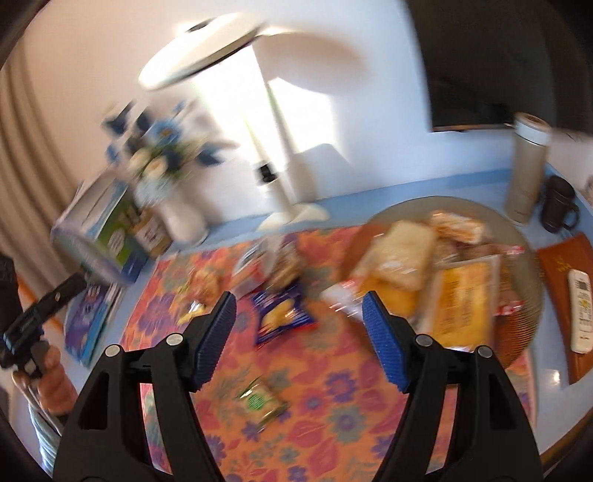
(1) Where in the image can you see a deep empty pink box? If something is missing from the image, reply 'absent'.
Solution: absent
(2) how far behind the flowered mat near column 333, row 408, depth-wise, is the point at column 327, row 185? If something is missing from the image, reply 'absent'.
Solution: About 298mm.
